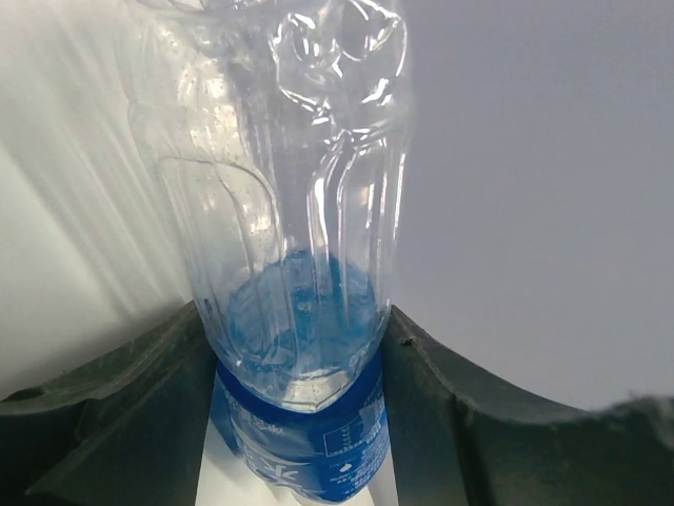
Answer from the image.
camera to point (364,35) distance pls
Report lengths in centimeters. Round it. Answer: roughly 14 cm
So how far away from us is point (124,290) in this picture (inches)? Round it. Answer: roughly 5 in
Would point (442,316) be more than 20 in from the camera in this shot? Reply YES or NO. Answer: NO
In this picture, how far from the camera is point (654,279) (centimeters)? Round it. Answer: roughly 20 cm
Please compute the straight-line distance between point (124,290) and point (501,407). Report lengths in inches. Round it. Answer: roughly 4 in
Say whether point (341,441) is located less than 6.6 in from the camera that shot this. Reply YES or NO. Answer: YES
